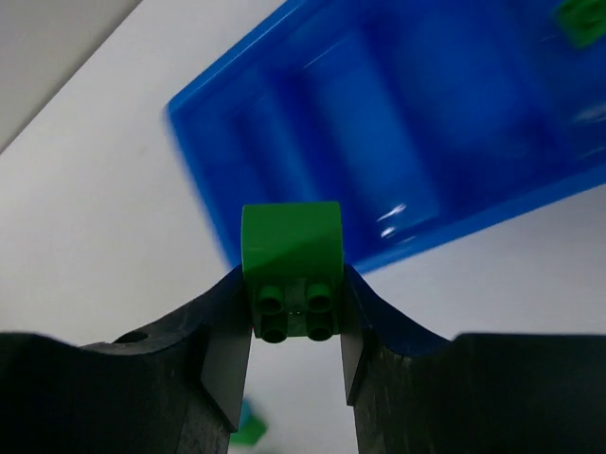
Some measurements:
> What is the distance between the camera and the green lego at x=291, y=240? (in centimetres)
12
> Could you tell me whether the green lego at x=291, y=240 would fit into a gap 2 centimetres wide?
No.
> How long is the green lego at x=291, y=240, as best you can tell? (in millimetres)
47
